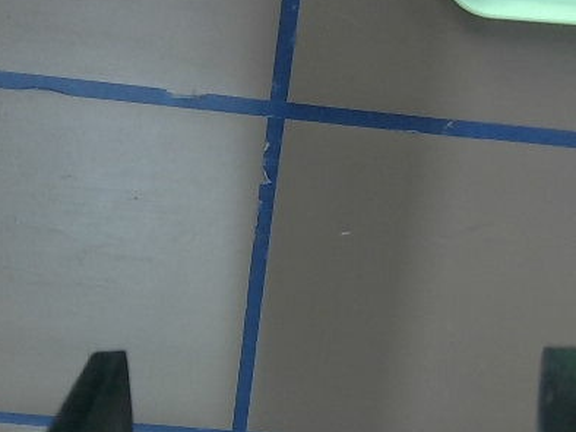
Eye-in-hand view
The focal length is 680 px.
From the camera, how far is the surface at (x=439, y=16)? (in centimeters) 37.2 cm
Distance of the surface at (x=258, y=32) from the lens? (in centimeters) 37.3 cm
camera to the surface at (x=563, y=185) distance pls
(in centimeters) 41.2 cm
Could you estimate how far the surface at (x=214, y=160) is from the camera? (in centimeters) 40.1 cm
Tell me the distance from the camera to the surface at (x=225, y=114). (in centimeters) 39.1 cm
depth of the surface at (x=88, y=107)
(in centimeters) 38.8 cm
